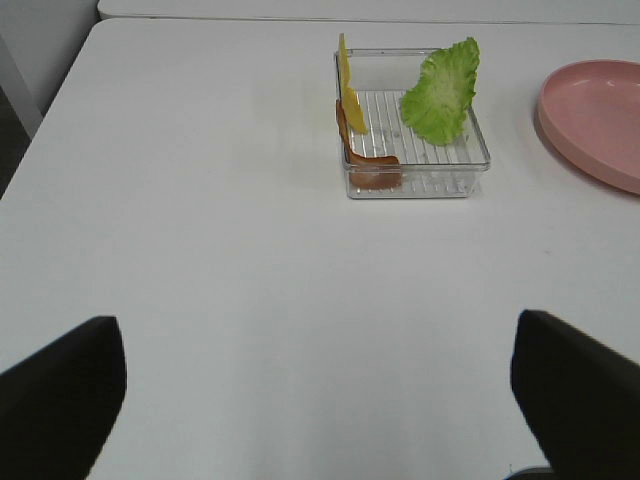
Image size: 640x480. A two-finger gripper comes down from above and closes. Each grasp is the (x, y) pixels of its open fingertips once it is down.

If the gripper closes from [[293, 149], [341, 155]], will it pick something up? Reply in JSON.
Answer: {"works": false, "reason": "finger_hits_object"}

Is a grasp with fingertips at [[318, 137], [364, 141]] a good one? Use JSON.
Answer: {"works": true}

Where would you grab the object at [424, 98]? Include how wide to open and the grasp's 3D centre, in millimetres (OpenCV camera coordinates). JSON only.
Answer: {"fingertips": [[442, 150], [495, 155]], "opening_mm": 52, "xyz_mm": [150, -65, 494]}

